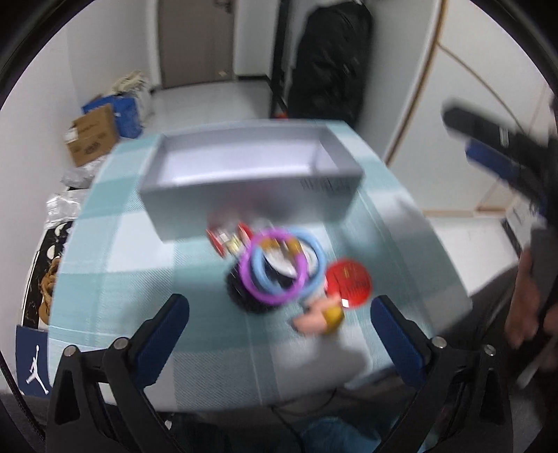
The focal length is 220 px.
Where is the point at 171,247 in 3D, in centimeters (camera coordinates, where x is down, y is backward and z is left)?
(0.9, -17.8, 9.7)

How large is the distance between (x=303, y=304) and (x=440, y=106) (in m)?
0.54

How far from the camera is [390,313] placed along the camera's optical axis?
0.278ft

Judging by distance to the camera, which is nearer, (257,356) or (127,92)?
(257,356)

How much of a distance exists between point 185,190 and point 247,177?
0.149 ft

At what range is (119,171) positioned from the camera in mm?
239

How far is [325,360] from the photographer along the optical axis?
0.13 meters

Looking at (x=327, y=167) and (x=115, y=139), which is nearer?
(x=327, y=167)

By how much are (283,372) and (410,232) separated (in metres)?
0.20

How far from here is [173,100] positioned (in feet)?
4.89

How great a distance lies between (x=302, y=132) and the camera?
0.22m

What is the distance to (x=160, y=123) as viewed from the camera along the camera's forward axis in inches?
47.33

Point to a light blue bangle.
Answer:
(307, 268)

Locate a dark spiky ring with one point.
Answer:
(240, 289)

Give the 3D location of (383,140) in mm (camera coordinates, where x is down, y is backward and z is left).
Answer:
(-238, -440, -255)

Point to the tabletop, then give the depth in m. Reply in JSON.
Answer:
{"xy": [139, 265], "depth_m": 0.163}

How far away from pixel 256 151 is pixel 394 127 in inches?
14.34

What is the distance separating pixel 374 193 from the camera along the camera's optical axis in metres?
0.25

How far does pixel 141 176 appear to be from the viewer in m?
0.23

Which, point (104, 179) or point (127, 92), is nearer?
point (104, 179)
